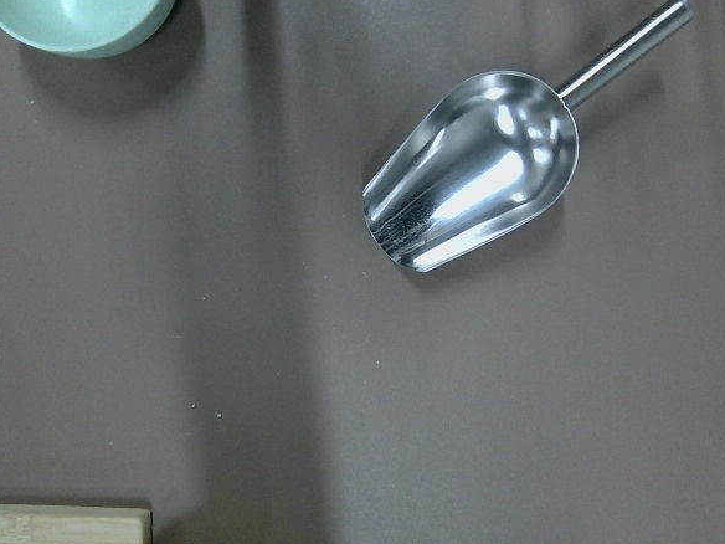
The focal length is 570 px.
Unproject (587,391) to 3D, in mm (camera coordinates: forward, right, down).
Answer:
(397, 157, 84)

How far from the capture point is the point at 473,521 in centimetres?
40.0

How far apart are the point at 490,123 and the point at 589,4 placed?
0.12 meters

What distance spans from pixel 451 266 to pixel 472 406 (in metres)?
0.10

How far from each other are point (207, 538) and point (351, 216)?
249 millimetres

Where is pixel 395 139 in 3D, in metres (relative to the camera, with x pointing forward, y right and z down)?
(0.406, 0.023, -0.094)

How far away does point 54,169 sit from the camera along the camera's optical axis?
0.42 m

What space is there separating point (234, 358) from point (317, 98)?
0.635 ft

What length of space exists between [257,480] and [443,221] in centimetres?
22.3

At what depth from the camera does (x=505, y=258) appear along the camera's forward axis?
40.1 centimetres

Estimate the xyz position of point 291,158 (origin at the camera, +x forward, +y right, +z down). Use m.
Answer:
(0.409, -0.051, -0.081)

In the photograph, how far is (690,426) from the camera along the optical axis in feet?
1.29

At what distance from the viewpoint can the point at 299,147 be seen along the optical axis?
408 millimetres

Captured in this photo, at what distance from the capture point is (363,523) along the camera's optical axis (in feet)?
1.32

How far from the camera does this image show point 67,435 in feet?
1.36

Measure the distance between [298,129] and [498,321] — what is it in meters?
0.20

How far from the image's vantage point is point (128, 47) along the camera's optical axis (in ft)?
1.26

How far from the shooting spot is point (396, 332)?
40.4 centimetres
